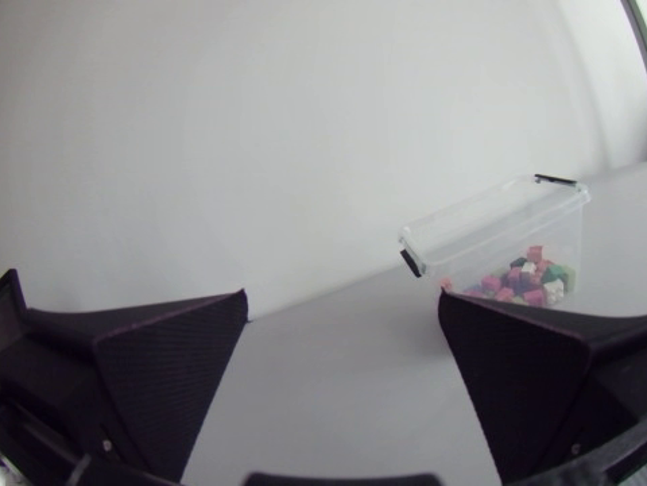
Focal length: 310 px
The range from the camera to the spot at pixel (x=374, y=92) is 26.5 inches.
Between the spot at pixel (x=309, y=239) and the spot at pixel (x=421, y=363), the one closer to the camera is the spot at pixel (x=421, y=363).
Of the spot at pixel (x=324, y=185) and the spot at pixel (x=523, y=400), the one in front from the camera's view is the spot at pixel (x=523, y=400).
The photo places the spot at pixel (x=324, y=105) at a depth of 26.9 inches.
